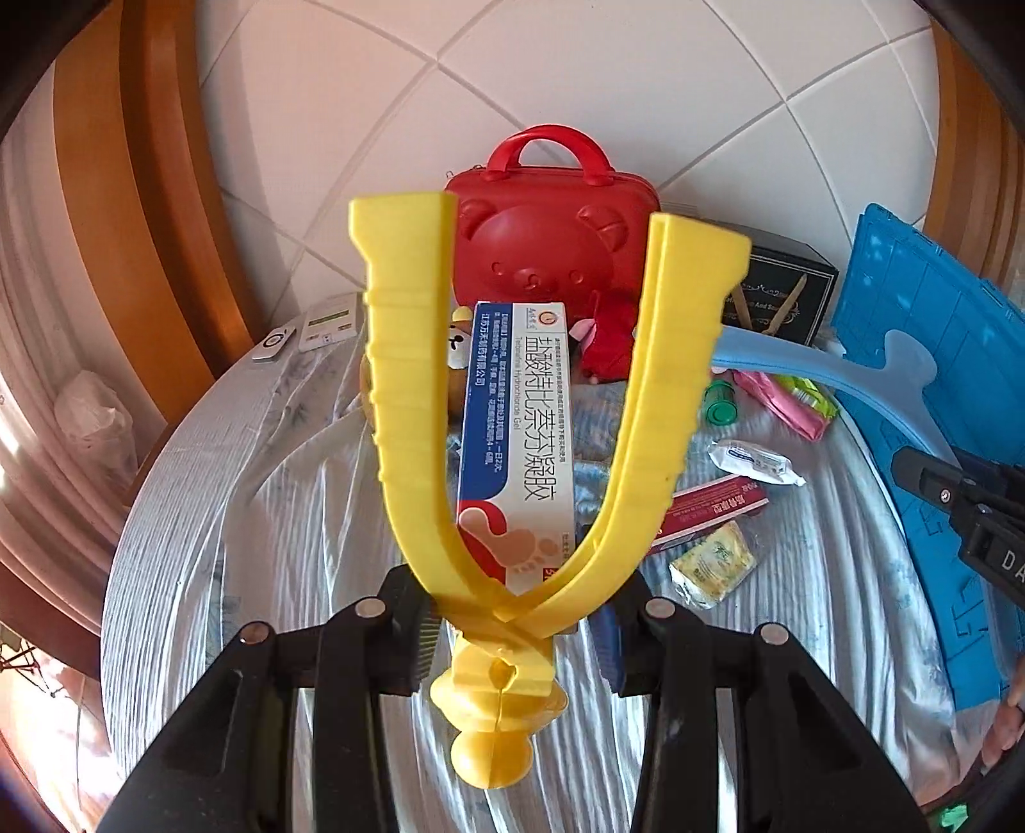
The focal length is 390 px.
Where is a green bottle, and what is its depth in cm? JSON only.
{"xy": [721, 400], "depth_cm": 41.2}
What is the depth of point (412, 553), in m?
0.077
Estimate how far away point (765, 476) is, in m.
0.328
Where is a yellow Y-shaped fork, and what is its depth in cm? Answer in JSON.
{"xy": [410, 417], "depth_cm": 6.3}
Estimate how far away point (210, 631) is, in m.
0.264
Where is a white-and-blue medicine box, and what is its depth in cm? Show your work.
Location: (512, 436)
Edges: (462, 448), (571, 447)
Size in the image = √((571 - 462)² + (448 - 447)²) = 109 px
Physical size ≈ 3.7 cm
Distance = focal length × physical size / size in the image = 390 × 3.7 / 109 = 13.2 cm
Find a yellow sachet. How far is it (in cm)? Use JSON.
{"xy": [711, 564], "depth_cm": 30.1}
